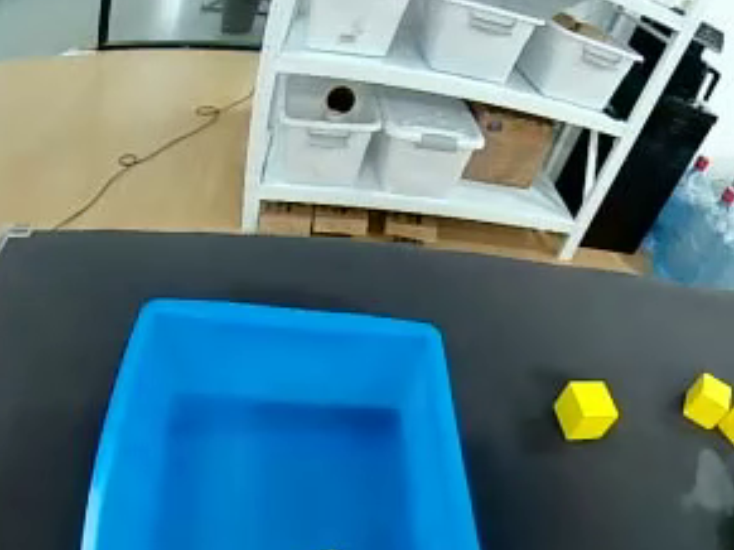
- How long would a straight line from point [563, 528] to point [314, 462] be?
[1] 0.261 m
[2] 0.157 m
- 2
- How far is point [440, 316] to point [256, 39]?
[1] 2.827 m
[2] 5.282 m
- 1
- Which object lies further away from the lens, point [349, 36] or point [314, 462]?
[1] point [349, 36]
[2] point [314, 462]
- 1
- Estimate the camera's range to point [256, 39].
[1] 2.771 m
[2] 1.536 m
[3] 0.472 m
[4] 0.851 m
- 1
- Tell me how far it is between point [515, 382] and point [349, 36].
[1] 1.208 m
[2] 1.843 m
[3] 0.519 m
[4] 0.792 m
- 1
